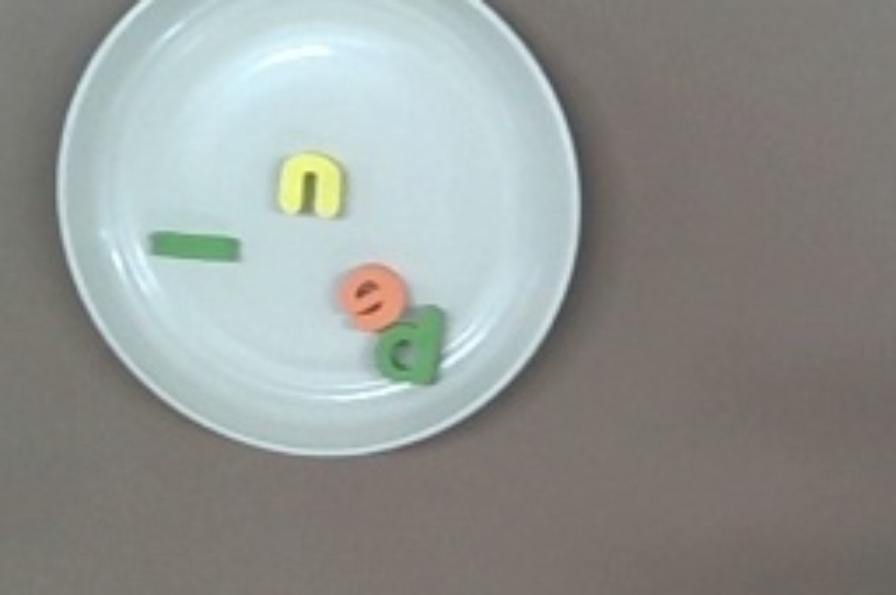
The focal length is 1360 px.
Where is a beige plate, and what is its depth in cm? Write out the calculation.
Pixel: (306, 43)
Opposite edges: (57, 199), (582, 199)
Size in the image = 582 − 57 = 525 px
Real size ≈ 20.0 cm
Distance = focal length × real size ÷ size in the image = 1360 × 20.0 ÷ 525 = 51.8 cm
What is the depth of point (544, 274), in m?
0.534
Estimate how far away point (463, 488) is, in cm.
57.2
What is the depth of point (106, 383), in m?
0.558
